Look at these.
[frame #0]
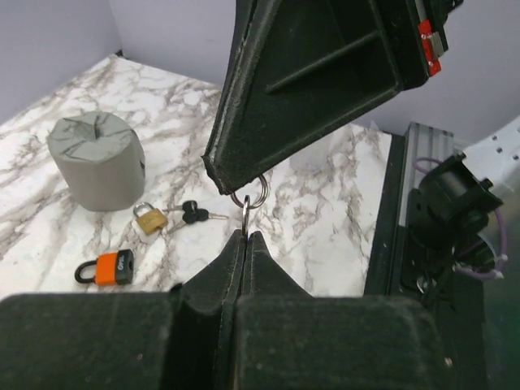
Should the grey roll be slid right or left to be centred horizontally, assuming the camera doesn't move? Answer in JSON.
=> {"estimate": "right"}
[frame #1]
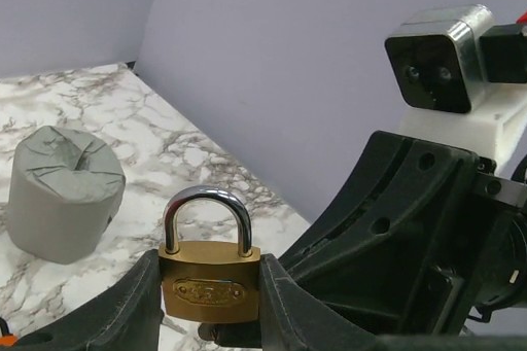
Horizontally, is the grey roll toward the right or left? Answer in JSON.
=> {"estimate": "left"}
